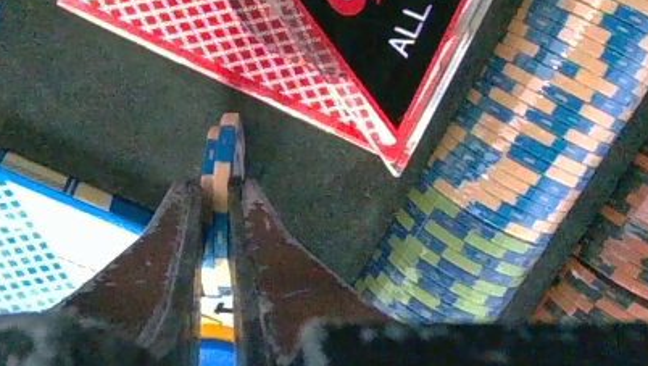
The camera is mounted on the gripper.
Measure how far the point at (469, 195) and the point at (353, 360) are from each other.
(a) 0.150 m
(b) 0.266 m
a
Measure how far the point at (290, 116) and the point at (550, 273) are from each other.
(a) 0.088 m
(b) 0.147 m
a
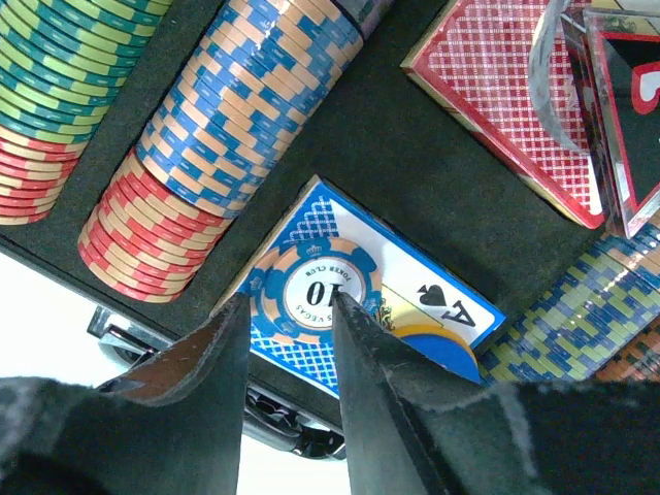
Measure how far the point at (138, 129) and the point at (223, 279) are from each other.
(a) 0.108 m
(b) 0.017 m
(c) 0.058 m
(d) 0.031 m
c
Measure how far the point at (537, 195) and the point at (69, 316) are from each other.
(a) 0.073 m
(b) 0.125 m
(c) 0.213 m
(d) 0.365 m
c
